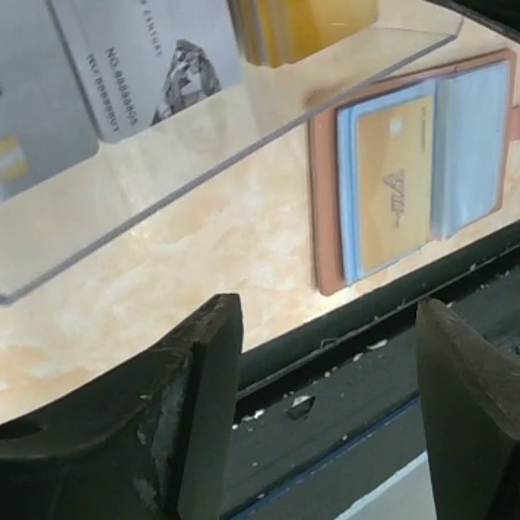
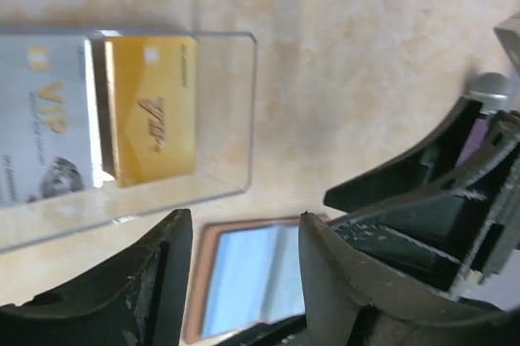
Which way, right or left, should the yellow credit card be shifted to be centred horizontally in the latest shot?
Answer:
right
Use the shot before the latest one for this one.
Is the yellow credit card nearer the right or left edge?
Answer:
right
